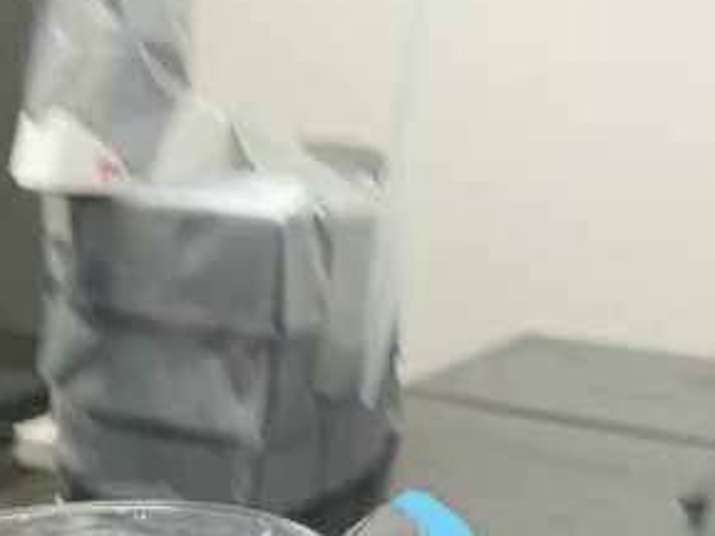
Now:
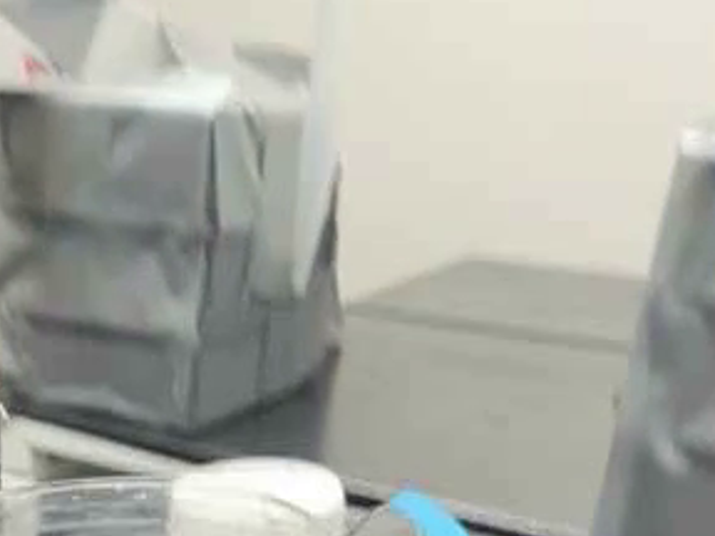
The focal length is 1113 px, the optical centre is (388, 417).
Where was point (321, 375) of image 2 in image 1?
[380, 468]
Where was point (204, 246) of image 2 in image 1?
[270, 349]
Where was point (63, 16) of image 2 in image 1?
[137, 119]
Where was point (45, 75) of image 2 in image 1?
[118, 177]
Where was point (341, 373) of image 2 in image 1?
[400, 464]
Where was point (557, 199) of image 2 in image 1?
[618, 278]
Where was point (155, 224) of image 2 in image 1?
[221, 326]
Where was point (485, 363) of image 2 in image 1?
[548, 457]
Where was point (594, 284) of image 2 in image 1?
[656, 366]
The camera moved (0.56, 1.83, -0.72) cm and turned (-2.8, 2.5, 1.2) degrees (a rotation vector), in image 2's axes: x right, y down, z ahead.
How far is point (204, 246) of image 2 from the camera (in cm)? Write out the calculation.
In image 1: (270, 349)
Lens distortion: small
With the camera's turn undone = (270, 349) rotated by (2.8, -2.5, -1.2) degrees = (218, 297)
Shift in y = 297 − 246 = 51 px
Pixels from centre = 297 − 417 = -120 px
Depth = (focal length × move down − pixels from centre × move ahead) ÷ shift = (1113 × 1.83 − (-120) × (-0.72)) ÷ 51 = (2036.79 − 86.4) ÷ 51 = 1950.39 ÷ 51 = 38.2 cm
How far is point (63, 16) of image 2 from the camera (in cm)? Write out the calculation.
In image 1: (137, 119)
Lens distortion: small
With the camera's turn undone = (137, 119) rotated by (2.8, -2.5, -1.2) degrees = (74, 62)
Shift in y = 62 − 16 = 46 px
Pixels from centre = 62 − 417 = -355 px
Depth = (focal length × move down − pixels from centre × move ahead) ÷ shift = (1113 × 1.83 − (-355) × (-0.72)) ÷ 46 = (2036.79 − 255.6) ÷ 46 = 1781.19 ÷ 46 = 38.7 cm
